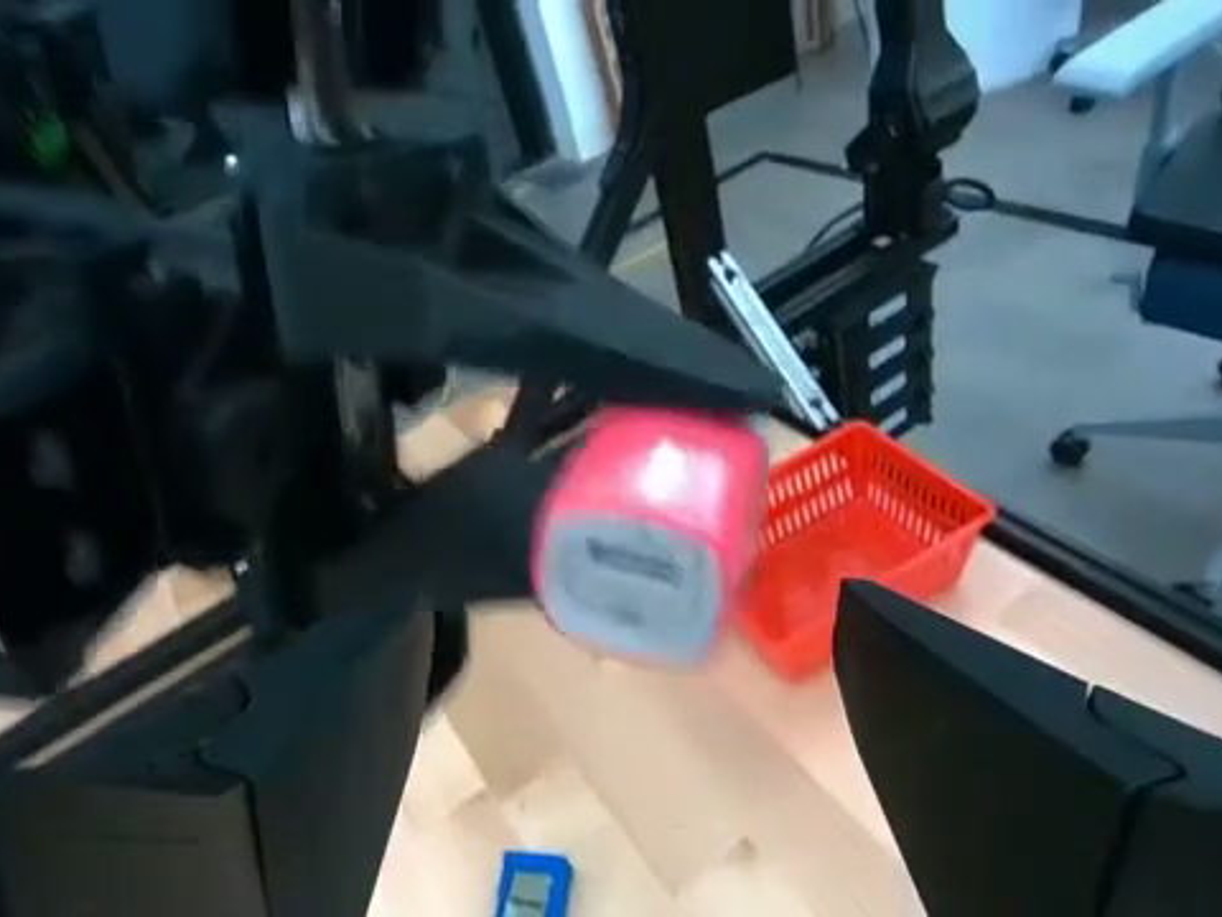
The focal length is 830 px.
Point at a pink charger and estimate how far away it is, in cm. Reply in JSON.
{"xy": [655, 505], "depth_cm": 11.6}
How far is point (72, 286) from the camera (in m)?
0.132
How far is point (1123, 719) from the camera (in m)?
0.068
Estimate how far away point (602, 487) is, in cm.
12.1
